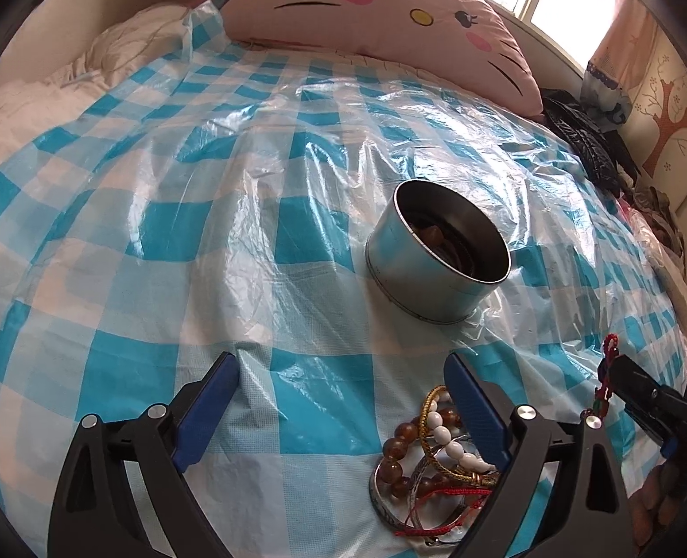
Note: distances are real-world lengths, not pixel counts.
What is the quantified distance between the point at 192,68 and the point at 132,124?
0.858ft

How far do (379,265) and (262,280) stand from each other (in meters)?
0.075

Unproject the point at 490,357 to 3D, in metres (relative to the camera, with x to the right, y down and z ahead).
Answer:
(0.102, 0.054, 0.164)

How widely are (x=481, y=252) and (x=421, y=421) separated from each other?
0.144m

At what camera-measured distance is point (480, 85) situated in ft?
1.989

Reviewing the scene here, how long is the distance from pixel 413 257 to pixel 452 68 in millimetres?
805

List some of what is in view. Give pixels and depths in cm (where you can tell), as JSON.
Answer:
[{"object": "blue-and-white check plastic sheet", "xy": [164, 222], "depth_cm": 16.3}, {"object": "round metal tin", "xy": [436, 267], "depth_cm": 14.5}, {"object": "pink cat-face pillow", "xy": [386, 32]}]

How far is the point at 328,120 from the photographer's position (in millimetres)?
310

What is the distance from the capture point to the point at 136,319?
4.77 inches

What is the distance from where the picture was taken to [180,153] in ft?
0.664

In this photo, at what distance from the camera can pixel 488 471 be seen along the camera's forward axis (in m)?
0.092

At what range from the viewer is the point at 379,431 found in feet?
0.402

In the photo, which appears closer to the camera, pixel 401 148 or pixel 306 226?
pixel 306 226

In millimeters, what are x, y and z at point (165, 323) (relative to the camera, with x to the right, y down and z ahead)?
(-99, 25, 128)

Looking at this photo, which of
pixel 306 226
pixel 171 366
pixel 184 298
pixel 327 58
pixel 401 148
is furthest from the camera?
pixel 327 58

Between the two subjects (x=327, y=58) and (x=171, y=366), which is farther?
(x=327, y=58)

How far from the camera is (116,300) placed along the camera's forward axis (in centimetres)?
12.0

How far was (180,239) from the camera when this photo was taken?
0.525ft
